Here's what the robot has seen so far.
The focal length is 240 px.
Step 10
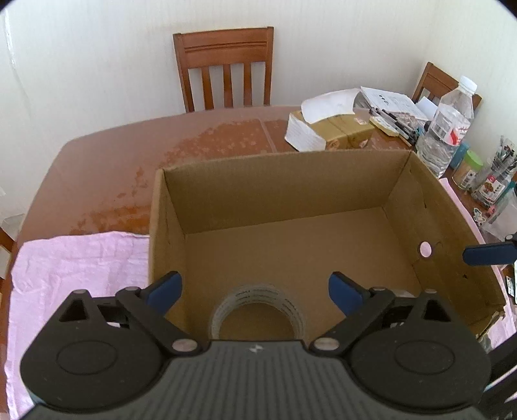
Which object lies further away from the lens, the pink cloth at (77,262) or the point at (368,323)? pink cloth at (77,262)
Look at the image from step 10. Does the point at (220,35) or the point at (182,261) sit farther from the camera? point at (220,35)
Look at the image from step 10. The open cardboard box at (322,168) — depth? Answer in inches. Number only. 9.5
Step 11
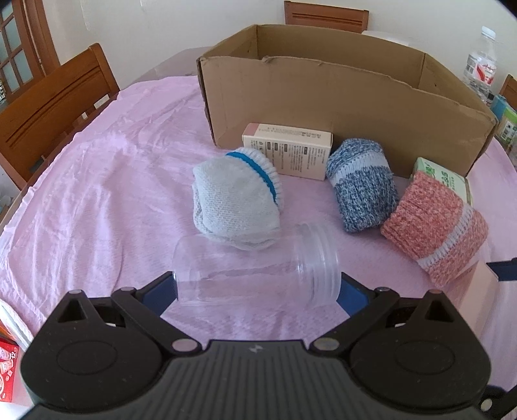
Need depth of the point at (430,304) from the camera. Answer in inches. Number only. 2.8
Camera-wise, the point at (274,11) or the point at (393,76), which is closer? point at (393,76)
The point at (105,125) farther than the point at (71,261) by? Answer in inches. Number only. 5.6
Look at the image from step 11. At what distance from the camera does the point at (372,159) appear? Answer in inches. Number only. 6.9
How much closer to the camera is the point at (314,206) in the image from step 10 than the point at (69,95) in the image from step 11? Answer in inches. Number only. 4.0
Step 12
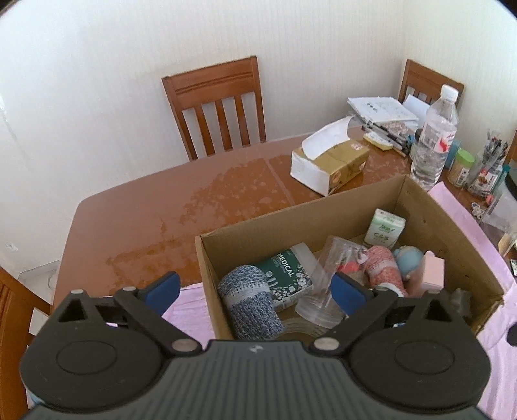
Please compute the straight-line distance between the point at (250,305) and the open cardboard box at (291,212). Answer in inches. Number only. 4.3
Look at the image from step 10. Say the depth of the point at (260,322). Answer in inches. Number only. 8.9
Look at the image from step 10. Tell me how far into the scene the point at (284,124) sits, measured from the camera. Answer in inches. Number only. 18.3
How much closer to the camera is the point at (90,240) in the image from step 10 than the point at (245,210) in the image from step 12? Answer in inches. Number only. 6.0
